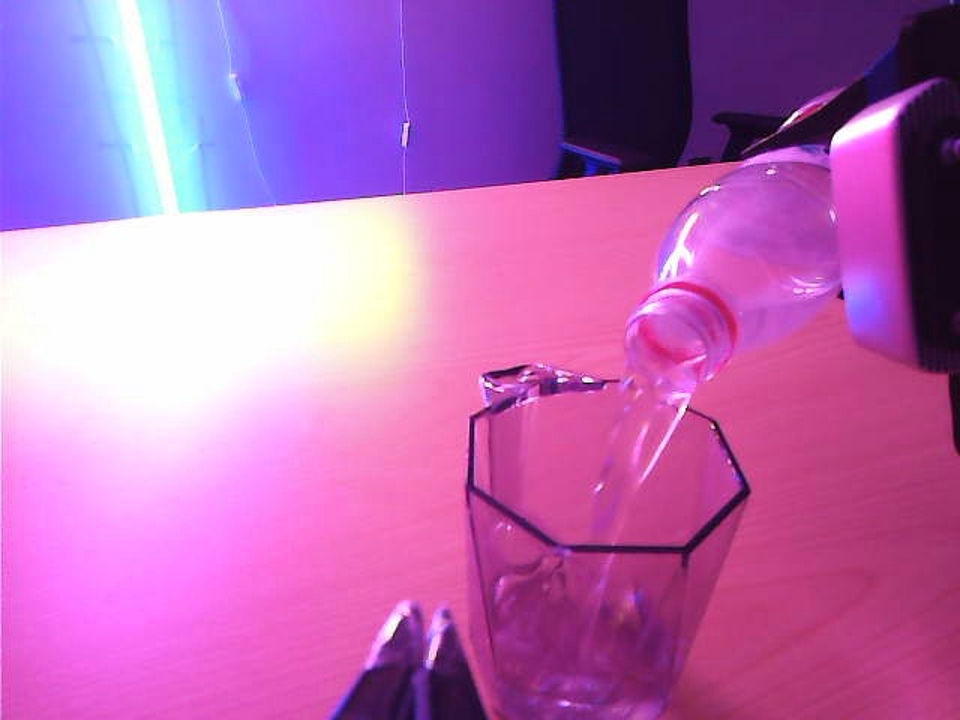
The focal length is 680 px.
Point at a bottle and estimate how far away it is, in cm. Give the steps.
Location: (747, 266)
Edge pixels: (690, 204), (776, 337)
Size in pixels = sqrt((776 - 690)**2 + (337 - 204)**2) = 158 px
Physical size ~ 5.5 cm
Distance = focal length * physical size / size in pixels = 680 * 5.5 / 158 = 23.7 cm
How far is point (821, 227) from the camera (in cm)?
22.7
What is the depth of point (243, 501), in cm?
32.4
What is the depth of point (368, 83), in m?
1.761
